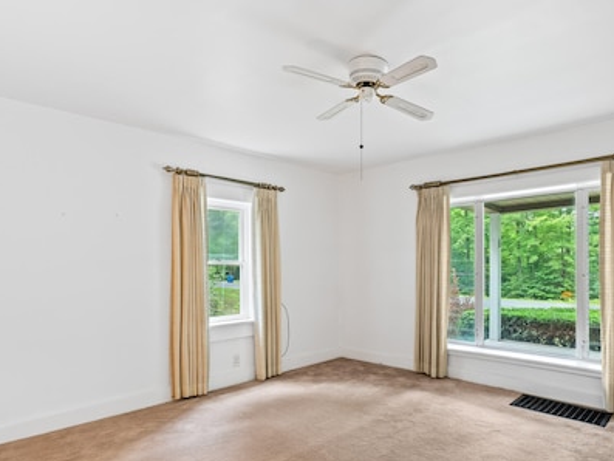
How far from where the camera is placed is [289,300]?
17.9ft

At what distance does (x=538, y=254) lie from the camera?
4171 millimetres

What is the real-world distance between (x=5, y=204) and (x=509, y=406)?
179 inches

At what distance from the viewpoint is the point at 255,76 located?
9.88ft

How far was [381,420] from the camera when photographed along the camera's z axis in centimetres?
345

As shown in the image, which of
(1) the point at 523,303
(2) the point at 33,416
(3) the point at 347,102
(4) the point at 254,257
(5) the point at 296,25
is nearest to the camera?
(5) the point at 296,25

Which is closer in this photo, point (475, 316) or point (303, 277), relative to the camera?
point (475, 316)

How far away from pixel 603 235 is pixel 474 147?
1.69 metres

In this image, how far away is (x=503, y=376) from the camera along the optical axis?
163 inches

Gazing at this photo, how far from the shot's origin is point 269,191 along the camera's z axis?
17.2 ft

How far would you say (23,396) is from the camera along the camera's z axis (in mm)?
3574

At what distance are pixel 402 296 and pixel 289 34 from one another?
3632 mm

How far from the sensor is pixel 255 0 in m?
2.17

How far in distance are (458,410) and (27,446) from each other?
343 cm

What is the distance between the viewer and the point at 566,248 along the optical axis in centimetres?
394

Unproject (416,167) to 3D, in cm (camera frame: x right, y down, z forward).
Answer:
(140, -78, 518)

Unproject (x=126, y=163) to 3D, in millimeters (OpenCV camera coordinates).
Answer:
(-1647, -612, 4256)

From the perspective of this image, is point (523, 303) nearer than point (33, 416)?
No

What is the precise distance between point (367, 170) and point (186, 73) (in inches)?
126

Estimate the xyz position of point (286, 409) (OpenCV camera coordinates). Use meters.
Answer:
(-0.16, 1.66, 3.86)

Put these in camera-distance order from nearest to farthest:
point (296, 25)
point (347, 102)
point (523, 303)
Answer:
point (296, 25)
point (347, 102)
point (523, 303)

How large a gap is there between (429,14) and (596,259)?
116 inches

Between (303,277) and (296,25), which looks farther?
(303,277)
